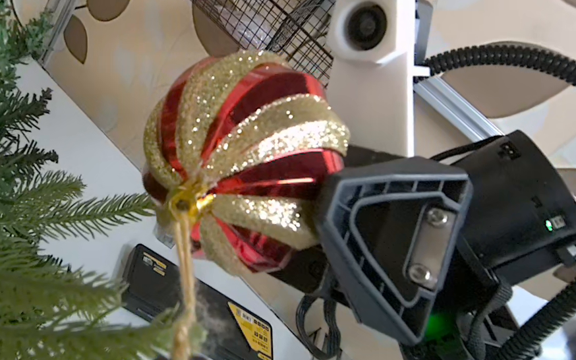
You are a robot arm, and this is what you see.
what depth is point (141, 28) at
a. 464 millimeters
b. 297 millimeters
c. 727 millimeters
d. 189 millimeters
c.

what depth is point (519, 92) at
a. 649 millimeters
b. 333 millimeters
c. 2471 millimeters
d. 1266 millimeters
a.

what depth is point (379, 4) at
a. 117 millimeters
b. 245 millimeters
b.

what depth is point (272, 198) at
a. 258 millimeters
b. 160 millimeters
b.

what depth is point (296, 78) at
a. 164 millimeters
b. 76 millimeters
a.

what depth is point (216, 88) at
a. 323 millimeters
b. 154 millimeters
b.

